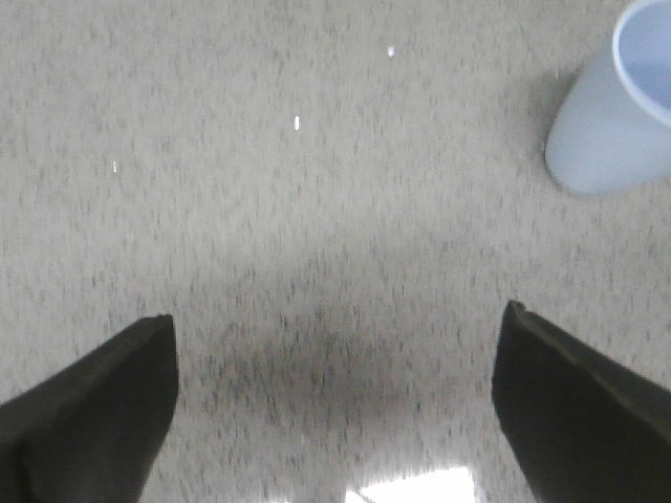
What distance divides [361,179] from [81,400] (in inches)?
10.06

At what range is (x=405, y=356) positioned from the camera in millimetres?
283

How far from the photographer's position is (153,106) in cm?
33.1

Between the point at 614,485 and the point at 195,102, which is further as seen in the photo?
the point at 195,102

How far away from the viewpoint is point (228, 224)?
306mm

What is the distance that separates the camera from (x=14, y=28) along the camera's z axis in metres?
0.35

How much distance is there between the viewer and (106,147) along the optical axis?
0.32 m

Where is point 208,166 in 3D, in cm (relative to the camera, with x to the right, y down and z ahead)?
(-7.9, -3.8, 31.8)

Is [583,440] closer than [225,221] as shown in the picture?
Yes

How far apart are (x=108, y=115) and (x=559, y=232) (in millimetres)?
288

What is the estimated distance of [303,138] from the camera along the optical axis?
12.85 inches

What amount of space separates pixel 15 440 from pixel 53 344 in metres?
0.25

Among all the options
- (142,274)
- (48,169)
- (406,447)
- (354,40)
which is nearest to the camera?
(406,447)

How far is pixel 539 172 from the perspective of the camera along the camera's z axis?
32.3 centimetres

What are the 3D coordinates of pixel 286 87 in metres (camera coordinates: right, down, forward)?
(-0.033, -0.093, 0.339)

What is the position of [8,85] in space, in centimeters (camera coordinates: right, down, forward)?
(-21.1, -9.2, 33.4)

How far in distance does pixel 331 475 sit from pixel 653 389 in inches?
8.62

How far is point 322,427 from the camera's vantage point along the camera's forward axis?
270mm

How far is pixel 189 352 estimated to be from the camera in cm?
28.0

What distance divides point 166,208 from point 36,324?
0.09m

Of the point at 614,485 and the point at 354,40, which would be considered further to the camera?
the point at 354,40

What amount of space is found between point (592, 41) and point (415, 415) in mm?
277

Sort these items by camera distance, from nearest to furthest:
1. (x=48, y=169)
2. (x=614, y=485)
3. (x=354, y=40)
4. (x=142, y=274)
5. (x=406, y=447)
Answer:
(x=614, y=485) < (x=406, y=447) < (x=142, y=274) < (x=48, y=169) < (x=354, y=40)
